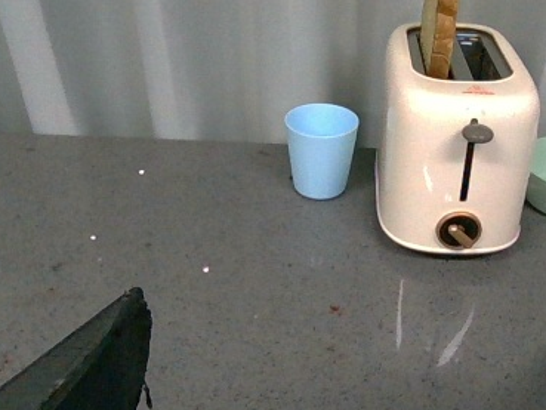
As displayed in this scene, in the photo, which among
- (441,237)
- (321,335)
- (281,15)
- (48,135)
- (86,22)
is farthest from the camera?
(48,135)

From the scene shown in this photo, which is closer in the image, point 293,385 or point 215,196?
point 293,385

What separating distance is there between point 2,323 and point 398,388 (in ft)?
1.050

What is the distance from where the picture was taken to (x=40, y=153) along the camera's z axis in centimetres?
74.6

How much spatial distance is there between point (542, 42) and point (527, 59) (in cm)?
2.8

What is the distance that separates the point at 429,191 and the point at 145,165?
14.07 inches

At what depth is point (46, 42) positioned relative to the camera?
2.316 ft

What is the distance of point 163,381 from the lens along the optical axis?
44.7cm

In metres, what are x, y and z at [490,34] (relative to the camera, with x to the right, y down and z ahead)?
(0.234, -0.183, 0.608)

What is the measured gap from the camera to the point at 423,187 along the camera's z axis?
50.6cm

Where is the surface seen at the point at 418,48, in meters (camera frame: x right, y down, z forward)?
(0.144, -0.156, 0.572)

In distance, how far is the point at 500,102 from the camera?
462 millimetres

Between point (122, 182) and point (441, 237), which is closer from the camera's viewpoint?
point (441, 237)

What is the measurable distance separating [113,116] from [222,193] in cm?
21.9

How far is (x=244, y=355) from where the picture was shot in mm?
464

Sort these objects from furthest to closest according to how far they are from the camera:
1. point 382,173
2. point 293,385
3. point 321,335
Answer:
point 382,173, point 321,335, point 293,385

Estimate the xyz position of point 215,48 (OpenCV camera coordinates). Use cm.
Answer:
(-6.8, -18.7, 71.0)

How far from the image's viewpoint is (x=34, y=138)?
0.780m

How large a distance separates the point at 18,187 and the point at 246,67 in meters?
0.289

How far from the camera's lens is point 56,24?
27.60 inches

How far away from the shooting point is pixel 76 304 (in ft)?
1.704

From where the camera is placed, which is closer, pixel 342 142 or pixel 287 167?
pixel 342 142

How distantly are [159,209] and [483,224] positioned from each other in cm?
33.0
